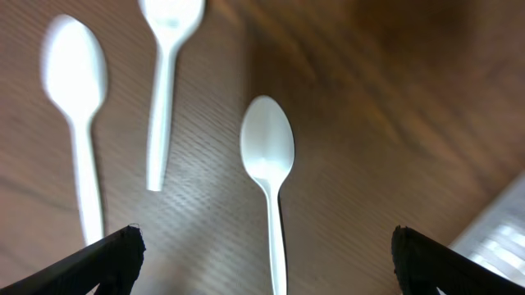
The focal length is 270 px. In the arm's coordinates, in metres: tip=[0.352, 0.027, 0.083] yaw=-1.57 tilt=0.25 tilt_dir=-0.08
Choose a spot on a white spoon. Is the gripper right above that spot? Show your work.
White spoon: at (267, 136)
Where the gripper would land: (260, 168)
Gap right in the image ≈ 0.005 m
Gap up in the image ≈ 0.023 m
Image right, in the arm's axes = (cos(yaw), sin(yaw)) = (cos(-1.57), sin(-1.57)) = (0.001, -1.000)
Image up, in the arm's axes = (-sin(yaw), cos(yaw)) = (1.000, 0.001)
Move = gap right * image right + gap up * image up = 0.005 * (0.001, -1.000) + 0.023 * (1.000, 0.001) = (0.023, -0.005) m
Goal = tip + move = (0.352, 0.027) + (0.023, -0.005) = (0.375, 0.022) m
Length of the move = sqrt(0.023^2 + (-0.005)^2) = 0.024 m
Lined up (within 0.02 m)? 0.024 >= 0.02, so no
